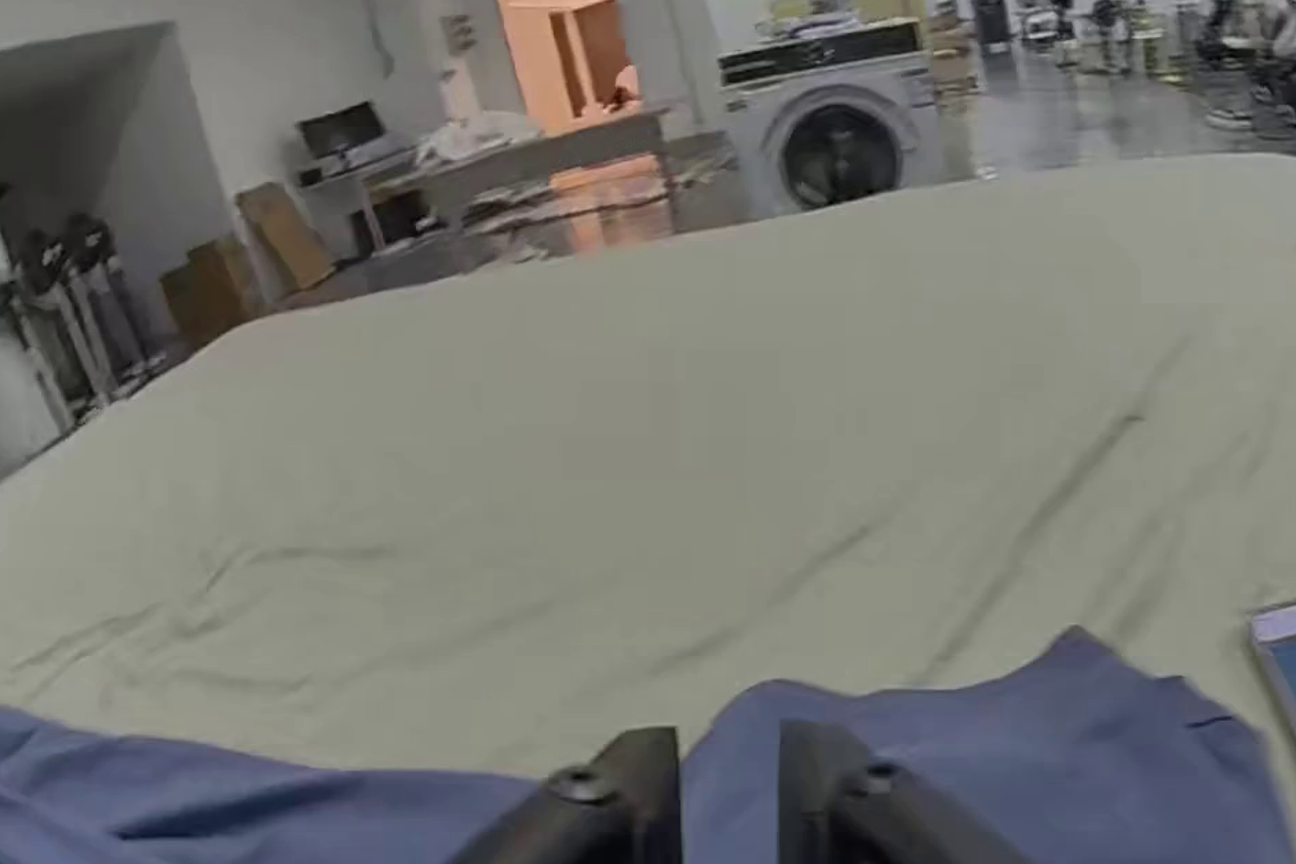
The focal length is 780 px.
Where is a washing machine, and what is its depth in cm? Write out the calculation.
Pixel: (832, 116)
Endpoints: (730, 135), (933, 91)
Apparent size = √((933 − 730)² + (135 − 91)²) = 208 px
True size ≈ 59.6 cm
Depth = focal length × true size ÷ apparent size = 780 × 59.6 ÷ 208 = 223.5 cm
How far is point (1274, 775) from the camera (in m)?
0.216
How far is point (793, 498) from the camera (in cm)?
47.5
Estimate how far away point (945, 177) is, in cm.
218.1
